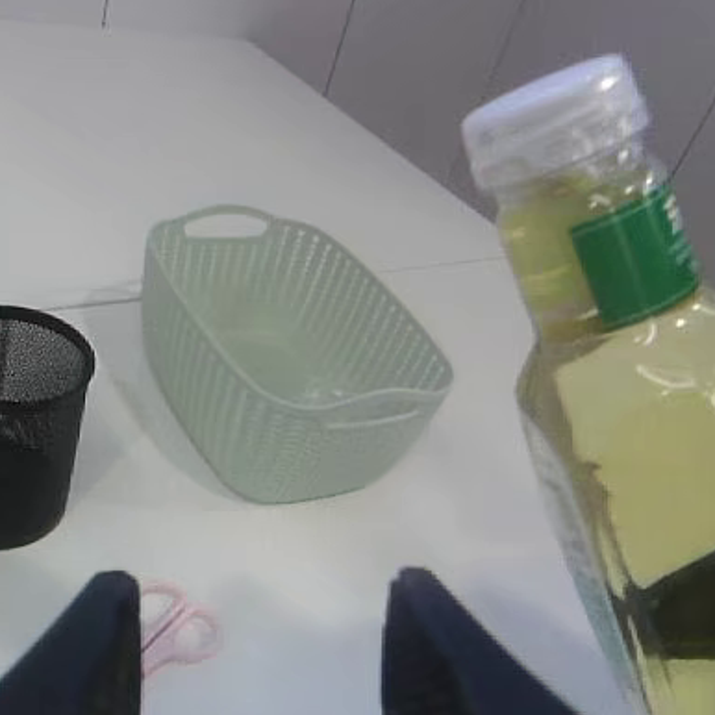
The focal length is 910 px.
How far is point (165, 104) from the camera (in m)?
1.03
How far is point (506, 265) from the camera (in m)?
0.92
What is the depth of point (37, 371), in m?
0.50
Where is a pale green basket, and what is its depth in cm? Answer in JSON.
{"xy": [276, 349], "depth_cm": 69.4}
